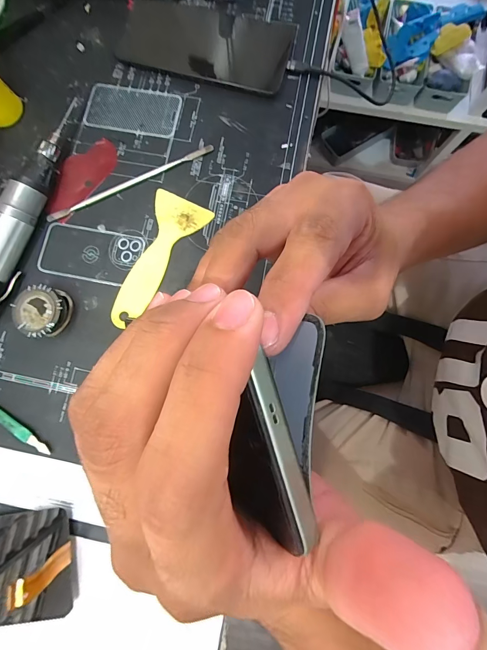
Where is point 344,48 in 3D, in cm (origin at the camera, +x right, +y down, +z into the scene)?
(23.6, -64.8, 69.7)

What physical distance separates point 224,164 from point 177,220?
6.8 cm

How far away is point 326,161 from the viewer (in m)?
1.035

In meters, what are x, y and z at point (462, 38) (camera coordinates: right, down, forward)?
(0.496, -0.648, 0.670)

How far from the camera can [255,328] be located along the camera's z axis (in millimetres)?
89

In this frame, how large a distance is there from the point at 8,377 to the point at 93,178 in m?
0.185

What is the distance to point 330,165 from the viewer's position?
1.046 m

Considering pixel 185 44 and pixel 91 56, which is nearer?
pixel 91 56

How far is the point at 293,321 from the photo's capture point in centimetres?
11.8

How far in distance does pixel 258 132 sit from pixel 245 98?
38 millimetres

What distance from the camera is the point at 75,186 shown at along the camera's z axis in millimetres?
290

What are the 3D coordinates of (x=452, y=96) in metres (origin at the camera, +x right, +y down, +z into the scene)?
(0.493, -0.541, 0.716)

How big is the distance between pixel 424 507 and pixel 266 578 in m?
0.410

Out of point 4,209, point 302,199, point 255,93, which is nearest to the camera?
point 302,199

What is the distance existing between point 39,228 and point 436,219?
1.067 feet

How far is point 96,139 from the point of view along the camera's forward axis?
0.954ft

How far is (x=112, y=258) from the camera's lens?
0.946 feet

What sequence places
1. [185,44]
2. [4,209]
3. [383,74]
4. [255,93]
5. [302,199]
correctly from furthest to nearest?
[383,74] > [185,44] > [255,93] > [4,209] > [302,199]

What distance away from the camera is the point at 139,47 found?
46.4 centimetres

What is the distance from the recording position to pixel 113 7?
286 mm

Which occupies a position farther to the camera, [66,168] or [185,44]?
[185,44]

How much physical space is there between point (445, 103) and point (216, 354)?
3.234 ft

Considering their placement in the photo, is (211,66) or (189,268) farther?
(211,66)
